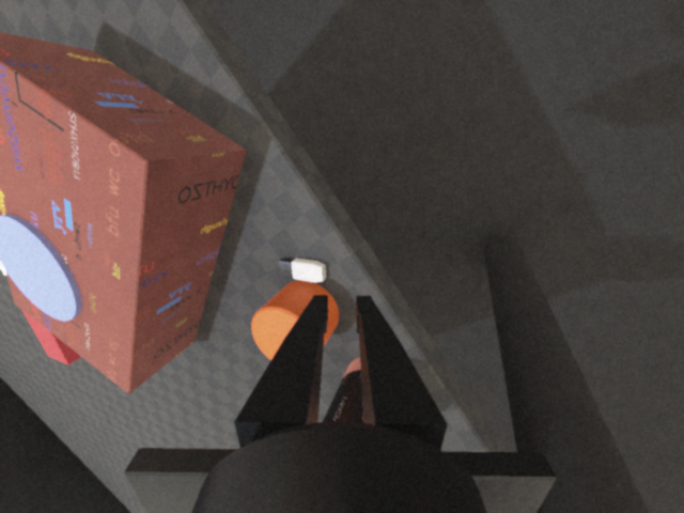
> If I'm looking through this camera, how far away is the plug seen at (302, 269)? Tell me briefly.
Approximately 204 mm.
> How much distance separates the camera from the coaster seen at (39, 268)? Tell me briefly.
204 mm.
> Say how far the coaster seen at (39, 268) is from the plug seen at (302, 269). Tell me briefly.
Around 190 mm, point to point.
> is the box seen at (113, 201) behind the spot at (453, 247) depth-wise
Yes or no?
no
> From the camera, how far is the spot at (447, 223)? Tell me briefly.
Roughly 802 mm from the viewpoint.
